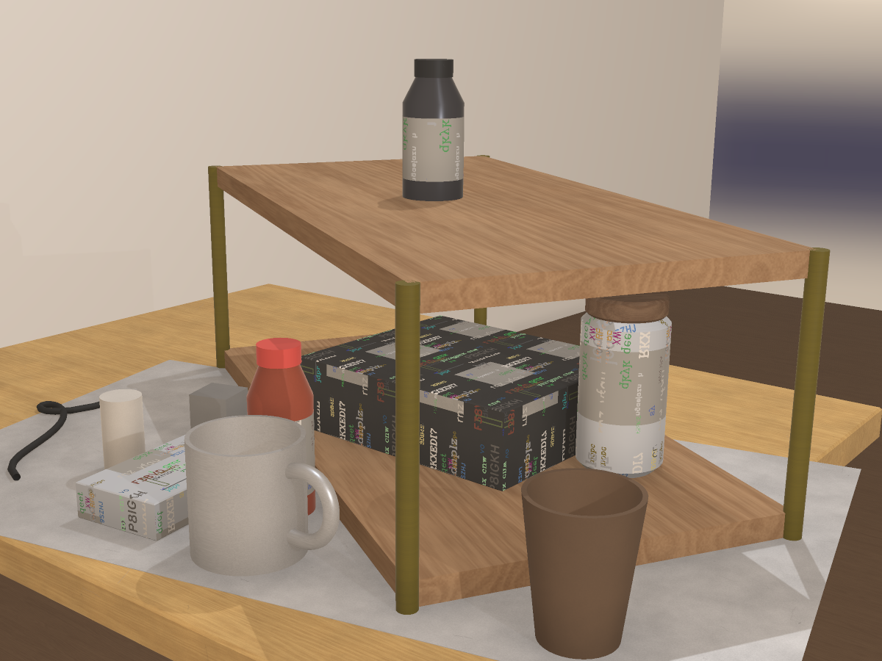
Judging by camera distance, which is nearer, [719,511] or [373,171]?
[719,511]

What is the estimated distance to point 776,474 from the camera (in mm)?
880

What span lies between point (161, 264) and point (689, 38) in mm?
2909

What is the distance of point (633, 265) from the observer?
0.68m

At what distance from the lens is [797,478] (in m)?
0.76

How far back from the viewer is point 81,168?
10.188ft

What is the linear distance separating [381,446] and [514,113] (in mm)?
3670

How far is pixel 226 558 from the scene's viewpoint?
71.1 cm

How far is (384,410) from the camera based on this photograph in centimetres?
85.5

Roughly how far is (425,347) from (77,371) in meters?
0.38

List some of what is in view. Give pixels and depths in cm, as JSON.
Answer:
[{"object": "box", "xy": [467, 399], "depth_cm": 80.7}, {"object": "bottle", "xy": [433, 134], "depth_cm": 88.1}]

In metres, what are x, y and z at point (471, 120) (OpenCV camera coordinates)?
(0.111, -0.761, 4.234)

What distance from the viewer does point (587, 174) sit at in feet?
15.87

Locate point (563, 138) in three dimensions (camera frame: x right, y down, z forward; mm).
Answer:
(489, -768, 4666)

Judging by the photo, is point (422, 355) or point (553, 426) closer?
point (553, 426)

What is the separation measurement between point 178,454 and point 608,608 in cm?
35.7

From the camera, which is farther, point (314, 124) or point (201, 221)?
point (314, 124)

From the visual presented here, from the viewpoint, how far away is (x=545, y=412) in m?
0.82
